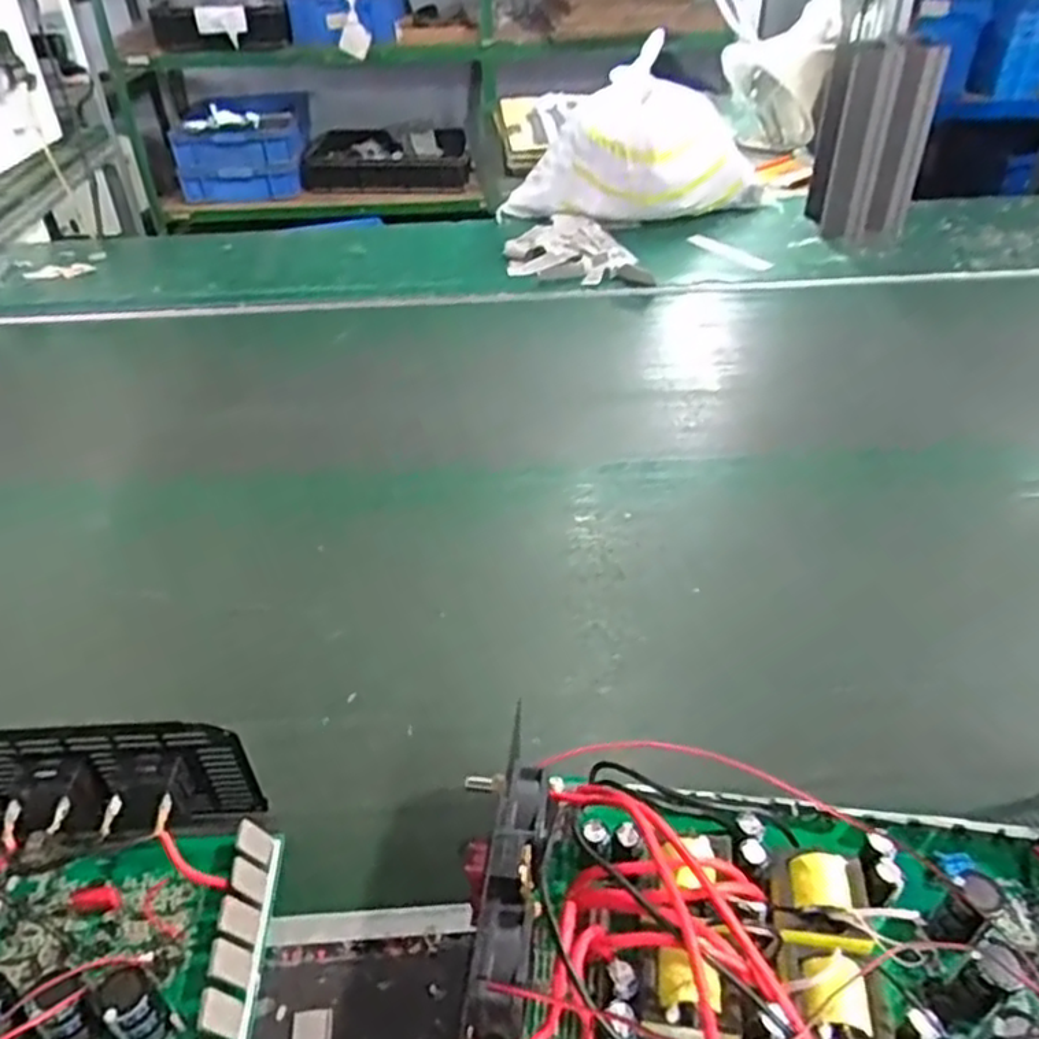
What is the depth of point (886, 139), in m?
1.075
